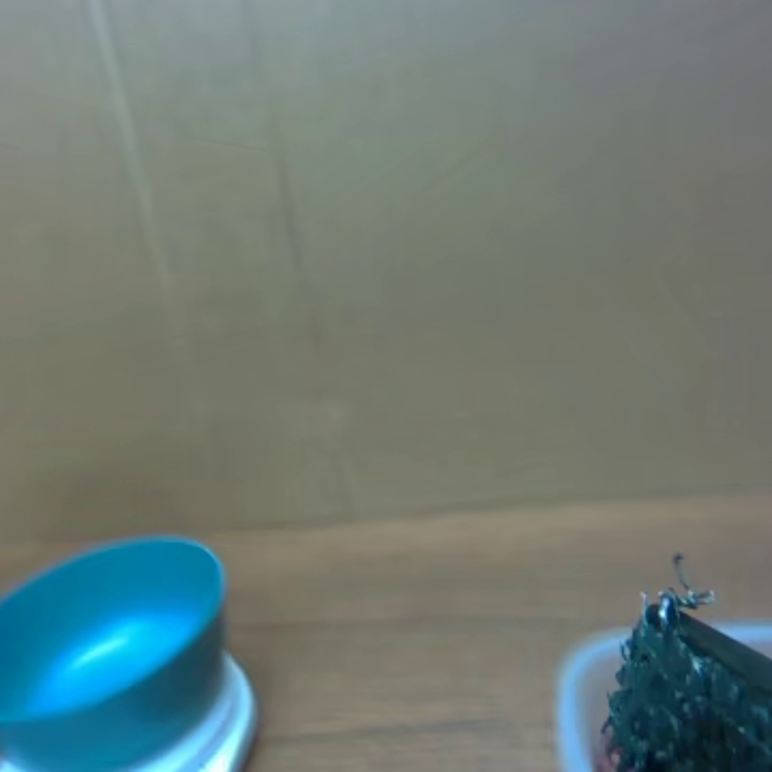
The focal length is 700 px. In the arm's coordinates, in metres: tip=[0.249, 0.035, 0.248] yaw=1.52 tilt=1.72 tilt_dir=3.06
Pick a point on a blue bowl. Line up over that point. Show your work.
Blue bowl: pixel (88, 678)
Spot straight below the gripper: below the image
Offset right in the image ≈ -0.193 m
Offset up in the image ≈ 0.307 m
Image right, in the arm's axes = (cos(yaw), sin(yaw)) = (cos(1.52), sin(1.52)) = (0.051, 0.999)
Image up, in the arm's axes = (-sin(yaw), cos(yaw)) = (-0.999, 0.051)
Move = offset right * image right + offset up * image up = -0.193 * (0.051, 0.999) + 0.307 * (-0.999, 0.051) = (-0.317, -0.177) m
Goal = tip + move = (0.249, 0.035) + (-0.317, -0.177) = (-0.068, -0.142) m
Length of the move = sqrt((-0.317)^2 + (-0.177)^2) = 0.363 m
Lined up to begin with (within 0.02 m)? 0.363 >= 0.02, so no
